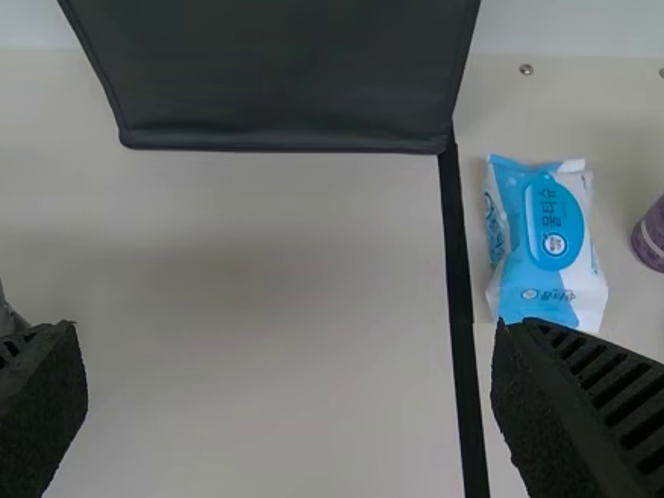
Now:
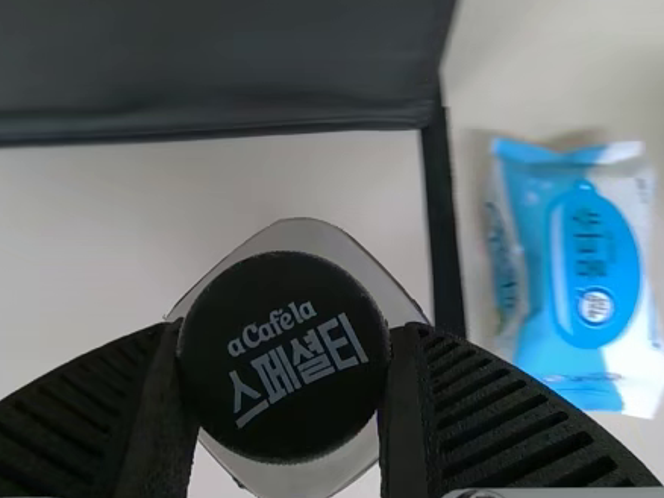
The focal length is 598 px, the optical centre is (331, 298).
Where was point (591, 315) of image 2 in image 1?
[552, 249]
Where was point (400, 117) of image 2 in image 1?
[425, 146]
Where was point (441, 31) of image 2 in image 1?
[454, 81]
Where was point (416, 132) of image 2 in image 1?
[435, 157]
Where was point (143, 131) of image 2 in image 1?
[252, 145]
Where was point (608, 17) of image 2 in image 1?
[563, 98]
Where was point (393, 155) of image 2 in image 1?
[420, 172]
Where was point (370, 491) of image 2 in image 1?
[402, 378]
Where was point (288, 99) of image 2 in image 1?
[352, 128]
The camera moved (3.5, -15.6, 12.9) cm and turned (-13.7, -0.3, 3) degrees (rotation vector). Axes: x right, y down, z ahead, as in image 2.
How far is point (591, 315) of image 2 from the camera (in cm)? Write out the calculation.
In image 1: (552, 249)
Lens distortion: small
With the camera's turn undone = (552, 249) rotated by (13.7, 0.3, -3) degrees = (560, 86)
Parallax in y = 86 - 315 = -229 px
Pixels from centre = 86 - 298 = -212 px
Depth = (focal length * move down - pixels from centre * move ahead) / parallax = (598 * (-15.6) - (-212) * 12.9) / (-229) = (-9328.8 - (-2734.8)) / (-229) = -6594 / (-229) = 28.8 cm
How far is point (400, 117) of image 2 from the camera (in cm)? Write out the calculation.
In image 1: (425, 146)
Lens distortion: small
With the camera's turn undone = (425, 146) rotated by (13.7, 0.3, -3) degrees = (425, -25)
Parallax in y = -25 - 117 = -142 px
Pixels from centre = -25 - 298 = -323 px
Depth = (focal length * move down - pixels from centre * move ahead) / parallax = (598 * (-15.6) - (-323) * 12.9) / (-142) = (-9328.8 - (-4166.7)) / (-142) = -5162.1 / (-142) = 36.4 cm
